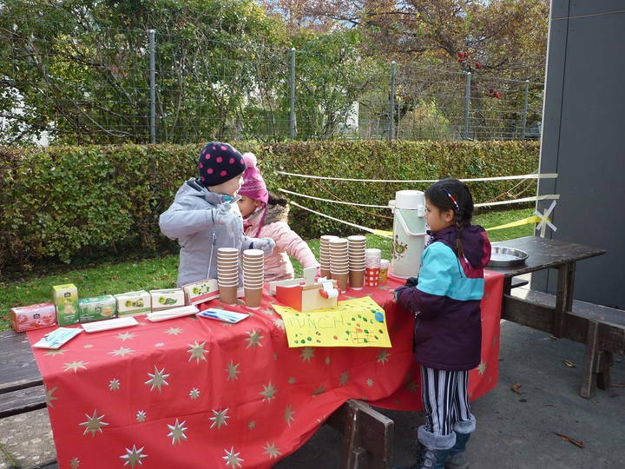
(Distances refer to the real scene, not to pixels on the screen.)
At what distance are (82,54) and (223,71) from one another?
1981mm

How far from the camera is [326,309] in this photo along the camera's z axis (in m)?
2.59

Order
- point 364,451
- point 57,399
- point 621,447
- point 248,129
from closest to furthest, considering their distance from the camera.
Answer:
point 57,399 < point 364,451 < point 621,447 < point 248,129

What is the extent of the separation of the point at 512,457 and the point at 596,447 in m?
0.54

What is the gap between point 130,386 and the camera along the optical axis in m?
1.98

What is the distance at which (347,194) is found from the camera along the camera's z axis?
360 inches

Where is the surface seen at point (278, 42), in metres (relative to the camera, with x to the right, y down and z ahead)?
(-0.58, -3.24, 9.19)

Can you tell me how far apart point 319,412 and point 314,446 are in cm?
66

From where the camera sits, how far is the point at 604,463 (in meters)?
2.99

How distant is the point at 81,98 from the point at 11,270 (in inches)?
98.5

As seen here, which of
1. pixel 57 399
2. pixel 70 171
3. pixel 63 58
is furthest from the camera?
pixel 63 58

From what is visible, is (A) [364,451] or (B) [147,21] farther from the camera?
(B) [147,21]

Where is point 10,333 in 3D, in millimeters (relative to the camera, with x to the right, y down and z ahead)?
(-1234, 403, 2230)

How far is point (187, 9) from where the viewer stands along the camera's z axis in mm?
8180

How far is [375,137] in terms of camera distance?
414 inches

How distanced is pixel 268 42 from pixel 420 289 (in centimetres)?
742

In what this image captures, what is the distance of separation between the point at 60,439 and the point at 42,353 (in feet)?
1.08

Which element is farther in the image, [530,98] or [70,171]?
[530,98]

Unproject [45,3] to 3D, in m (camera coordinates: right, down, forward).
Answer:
(-3.52, -3.04, 7.19)

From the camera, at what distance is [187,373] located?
2107 millimetres

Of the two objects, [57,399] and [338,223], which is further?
[338,223]

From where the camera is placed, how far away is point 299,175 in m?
8.16

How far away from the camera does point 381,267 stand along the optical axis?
9.96ft
